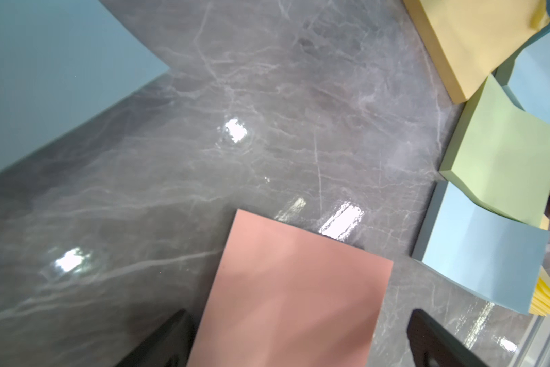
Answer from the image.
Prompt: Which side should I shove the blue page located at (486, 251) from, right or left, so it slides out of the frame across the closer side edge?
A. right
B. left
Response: B

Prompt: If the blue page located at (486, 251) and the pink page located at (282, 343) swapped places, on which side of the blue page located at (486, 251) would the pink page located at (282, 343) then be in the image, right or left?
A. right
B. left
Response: A

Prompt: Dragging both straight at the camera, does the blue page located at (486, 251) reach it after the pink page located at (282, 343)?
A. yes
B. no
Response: A

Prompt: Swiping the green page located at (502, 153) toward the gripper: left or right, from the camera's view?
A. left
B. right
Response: A

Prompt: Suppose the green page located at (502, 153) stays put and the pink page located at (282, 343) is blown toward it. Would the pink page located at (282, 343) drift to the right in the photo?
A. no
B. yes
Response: B

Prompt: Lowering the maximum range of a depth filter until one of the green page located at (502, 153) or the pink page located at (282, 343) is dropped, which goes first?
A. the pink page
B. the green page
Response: B

